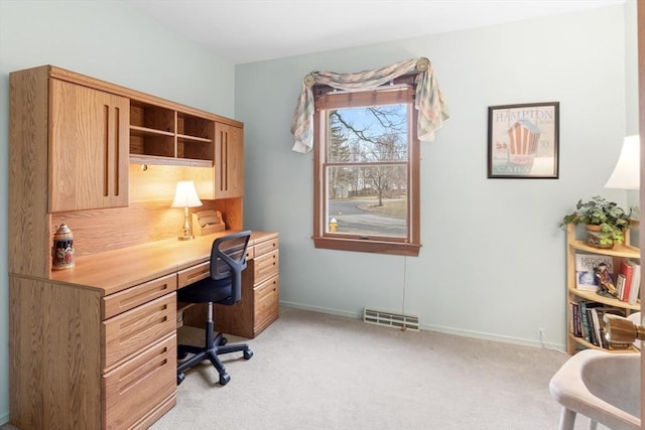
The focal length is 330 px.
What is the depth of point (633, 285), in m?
2.209
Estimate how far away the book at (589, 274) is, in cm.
246.5
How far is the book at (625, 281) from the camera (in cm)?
224.8
